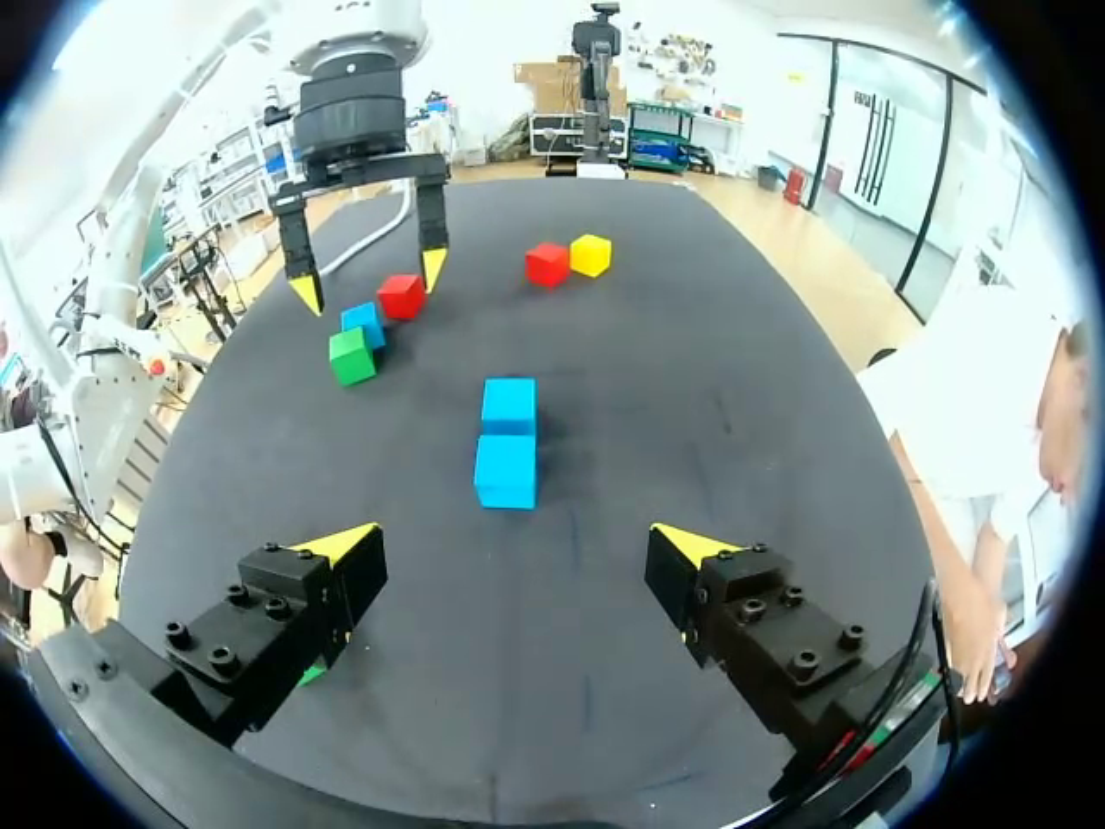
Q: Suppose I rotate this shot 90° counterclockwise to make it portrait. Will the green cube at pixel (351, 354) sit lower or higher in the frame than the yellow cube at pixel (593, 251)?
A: lower
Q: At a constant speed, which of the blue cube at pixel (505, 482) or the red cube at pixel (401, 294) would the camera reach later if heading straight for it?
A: the red cube
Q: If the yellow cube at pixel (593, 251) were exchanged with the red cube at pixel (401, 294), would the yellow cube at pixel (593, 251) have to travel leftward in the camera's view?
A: yes
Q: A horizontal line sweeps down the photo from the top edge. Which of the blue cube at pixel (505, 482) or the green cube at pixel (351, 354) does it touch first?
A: the green cube
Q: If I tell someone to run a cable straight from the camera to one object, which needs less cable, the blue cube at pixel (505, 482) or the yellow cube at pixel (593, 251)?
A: the blue cube
